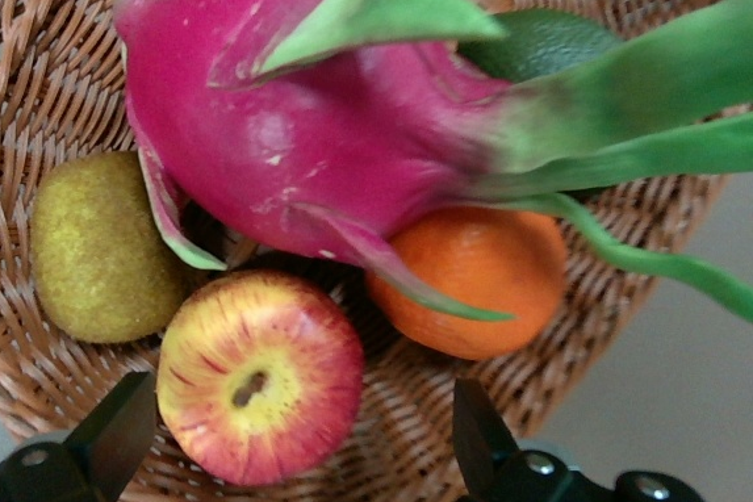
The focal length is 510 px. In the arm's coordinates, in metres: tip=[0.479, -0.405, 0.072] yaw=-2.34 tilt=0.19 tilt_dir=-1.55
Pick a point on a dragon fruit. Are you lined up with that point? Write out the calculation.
Dragon fruit: pixel (301, 96)
Spot straight below the gripper: (304, 407)
Offset right in the picture ≈ -0.002 m
Offset up in the picture ≈ 0.090 m
Picture right, in the arm's axes = (cos(yaw), sin(yaw)) = (cos(-2.34), sin(-2.34)) = (-0.696, -0.718)
Picture up, in the arm's axes = (-sin(yaw), cos(yaw)) = (0.718, -0.696)
Move = offset right · picture right + offset up · picture up = -0.002 · (-0.696, -0.718) + 0.090 · (0.718, -0.696) = (0.066, -0.061) m
Goal = tip + move = (0.479, -0.405) + (0.066, -0.061) = (0.545, -0.466) m
Distance to move = √(0.066² + (-0.061)²) = 0.090 m
Lined up (within 0.02 m)? 0.090 ≥ 0.02, so no
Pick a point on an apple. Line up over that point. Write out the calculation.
Apple: pixel (260, 367)
Spot straight below the gripper: (304, 407)
Offset right in the picture ≈ -0.015 m
Offset up in the picture ≈ 0.014 m
Picture right, in the arm's axes = (cos(yaw), sin(yaw)) = (cos(-2.34), sin(-2.34)) = (-0.696, -0.718)
Picture up, in the arm's axes = (-sin(yaw), cos(yaw)) = (0.718, -0.696)
Move = offset right · picture right + offset up · picture up = -0.015 · (-0.696, -0.718) + 0.014 · (0.718, -0.696) = (0.020, 0.001) m
Goal = tip + move = (0.479, -0.405) + (0.020, 0.001) = (0.499, -0.404) m
Distance to move = √(0.020² + 0.001²) = 0.02002 m
Lined up to begin with (within 0.02 m)? 0.02002 ≥ 0.02, so no
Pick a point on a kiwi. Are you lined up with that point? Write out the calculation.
Kiwi: pixel (112, 284)
Spot straight below the gripper: (304, 407)
Offset right in the picture ≈ -0.062 m
Offset up in the picture ≈ 0.041 m
Picture right, in the arm's axes = (cos(yaw), sin(yaw)) = (cos(-2.34), sin(-2.34)) = (-0.696, -0.718)
Picture up, in the arm's axes = (-sin(yaw), cos(yaw)) = (0.718, -0.696)
Move = offset right · picture right + offset up · picture up = -0.062 · (-0.696, -0.718) + 0.041 · (0.718, -0.696) = (0.073, 0.016) m
Goal = tip + move = (0.479, -0.405) + (0.073, 0.016) = (0.552, -0.389) m
Distance to move = √(0.073² + 0.016²) = 0.075 m
Lined up (within 0.02 m)? 0.075 ≥ 0.02, so no
